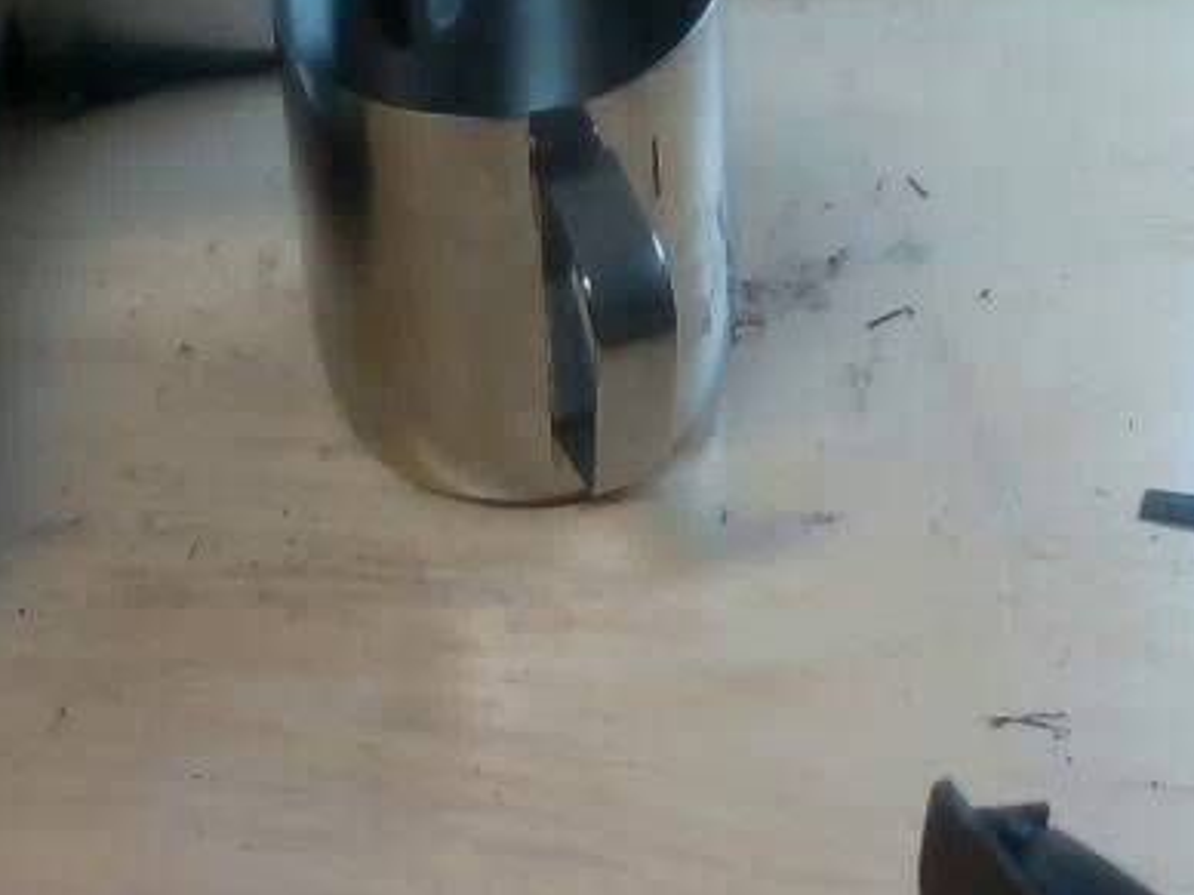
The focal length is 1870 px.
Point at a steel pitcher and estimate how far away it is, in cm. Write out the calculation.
Position in the image: (506, 164)
Opposite edges: (297, 173), (725, 162)
Span in the image = √((725 - 297)² + (173 - 162)²) = 428 px
True span ≈ 7.0 cm
Depth = focal length · true span / span in the image = 1870 · 7.0 / 428 = 30.6 cm
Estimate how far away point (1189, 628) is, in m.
0.32
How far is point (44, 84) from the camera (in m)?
0.43
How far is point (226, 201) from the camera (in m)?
0.41
